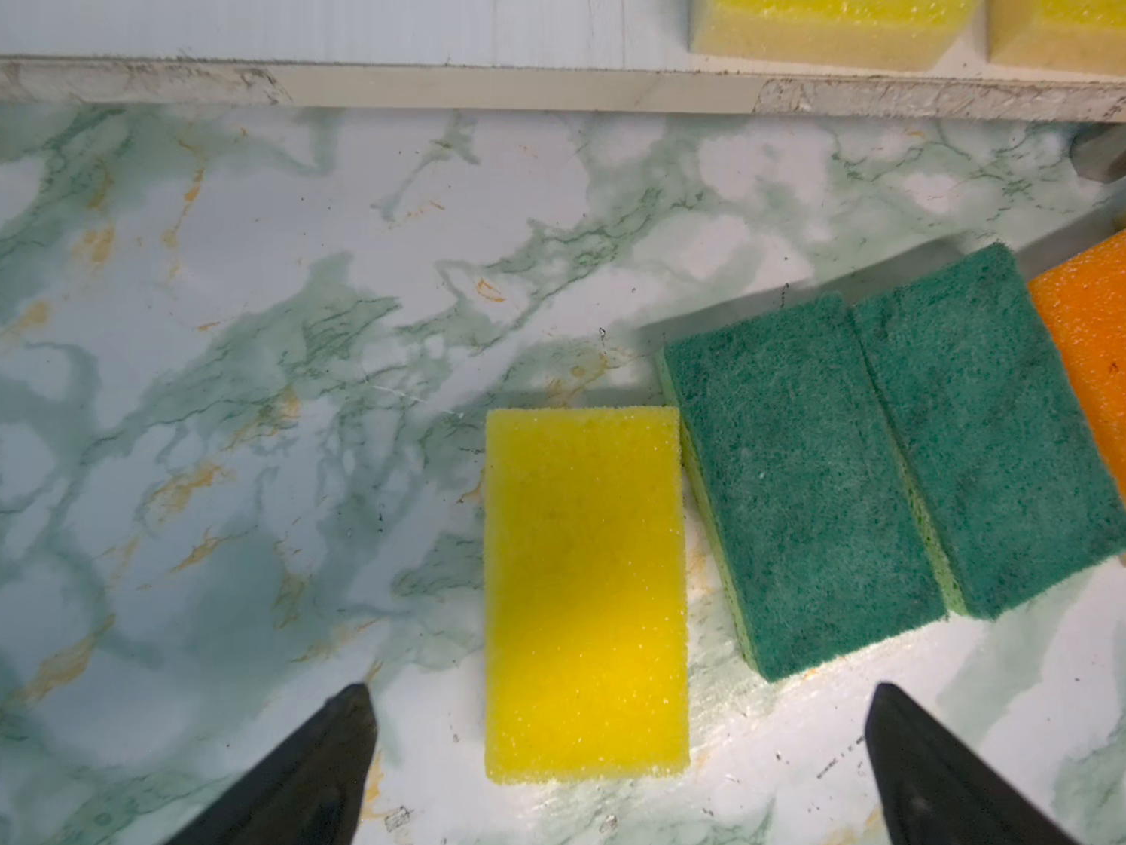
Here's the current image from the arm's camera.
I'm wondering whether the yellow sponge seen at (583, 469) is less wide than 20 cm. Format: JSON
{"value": true}

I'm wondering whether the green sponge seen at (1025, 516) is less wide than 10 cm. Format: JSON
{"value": true}

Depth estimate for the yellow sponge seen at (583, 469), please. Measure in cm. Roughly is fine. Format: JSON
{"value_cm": 18}

